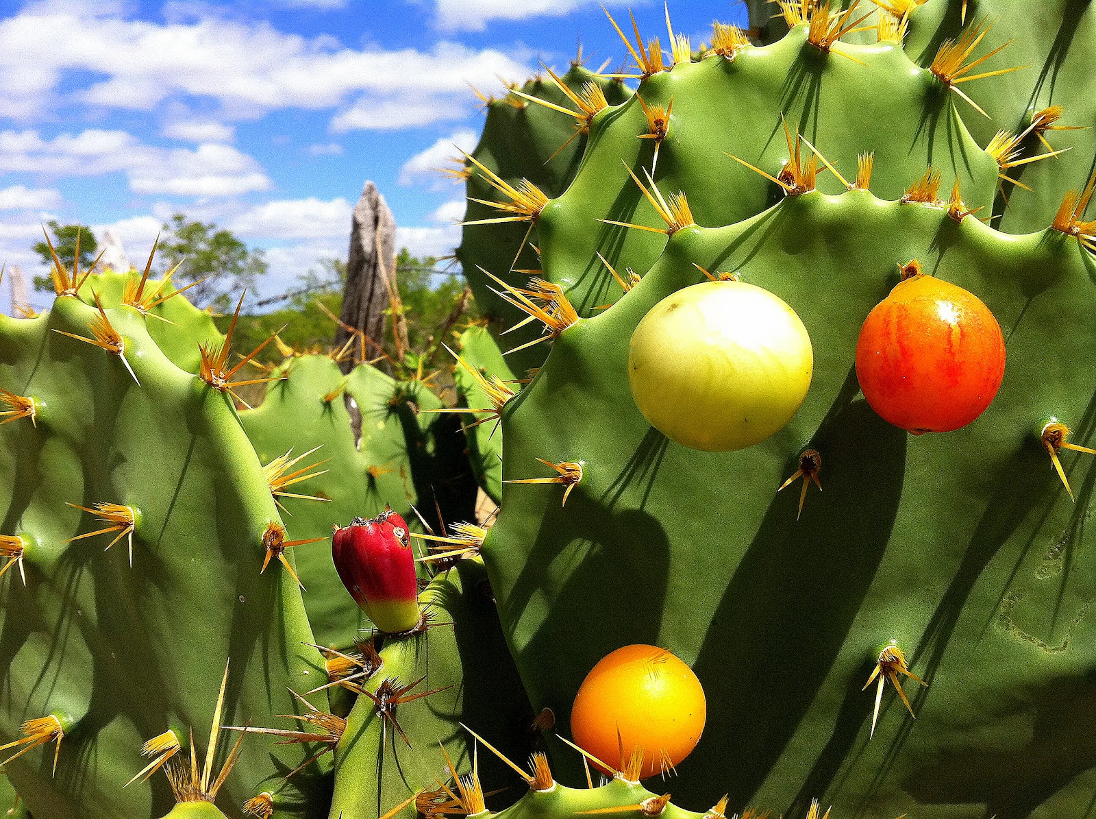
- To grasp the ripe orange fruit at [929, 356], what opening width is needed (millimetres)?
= 40
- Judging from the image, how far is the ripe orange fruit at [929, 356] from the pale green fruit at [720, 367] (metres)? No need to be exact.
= 0.06
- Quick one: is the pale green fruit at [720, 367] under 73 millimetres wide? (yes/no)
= yes
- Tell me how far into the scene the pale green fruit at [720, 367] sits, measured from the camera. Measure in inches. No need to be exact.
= 12
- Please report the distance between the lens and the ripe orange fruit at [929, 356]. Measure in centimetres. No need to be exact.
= 31
